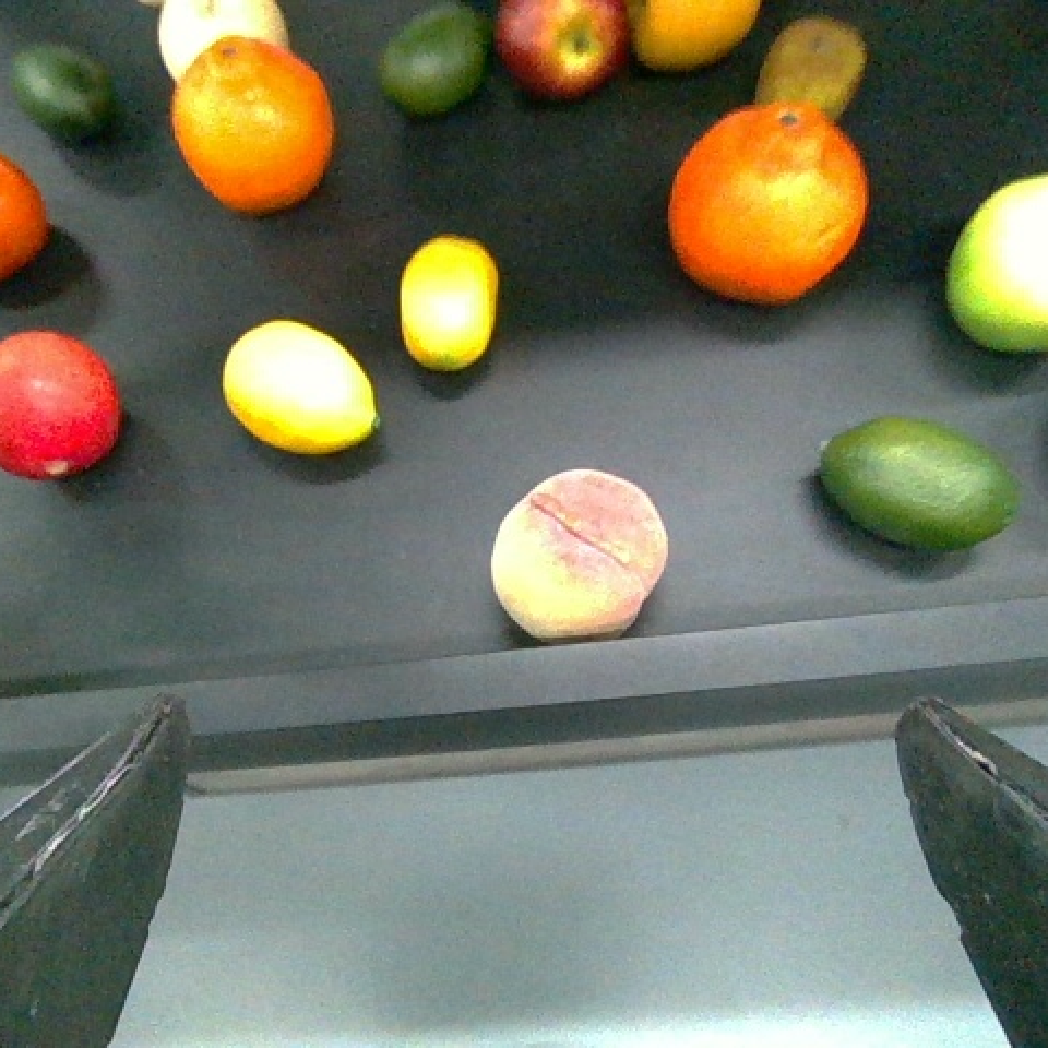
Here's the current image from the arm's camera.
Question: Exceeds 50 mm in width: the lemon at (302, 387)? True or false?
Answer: true

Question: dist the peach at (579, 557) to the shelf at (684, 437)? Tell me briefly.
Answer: 118 mm

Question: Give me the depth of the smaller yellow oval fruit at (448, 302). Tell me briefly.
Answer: Approximately 474 mm.

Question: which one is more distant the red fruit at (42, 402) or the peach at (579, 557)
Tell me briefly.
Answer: The red fruit, I'd say.

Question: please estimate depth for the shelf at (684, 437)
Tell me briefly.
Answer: The depth is 465 mm.

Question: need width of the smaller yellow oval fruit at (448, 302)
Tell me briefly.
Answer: 55 mm or so.

